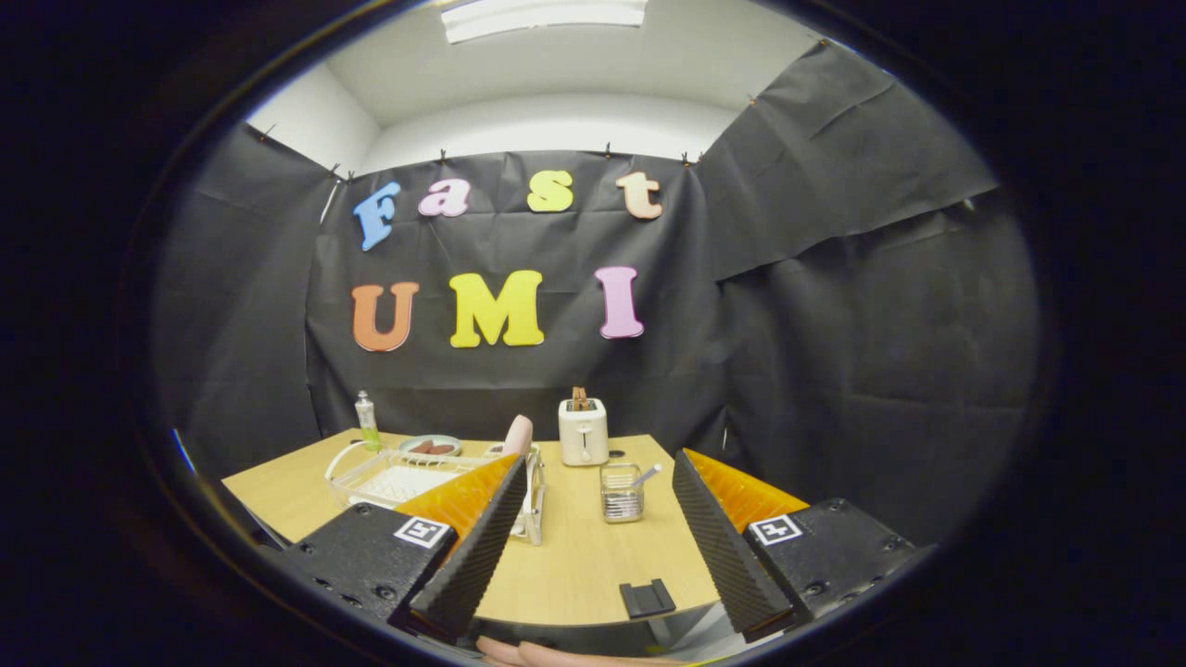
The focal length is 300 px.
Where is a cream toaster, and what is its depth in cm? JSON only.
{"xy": [582, 422], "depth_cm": 70.5}
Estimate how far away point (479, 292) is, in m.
1.008
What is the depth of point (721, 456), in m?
1.084
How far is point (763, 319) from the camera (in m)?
0.877
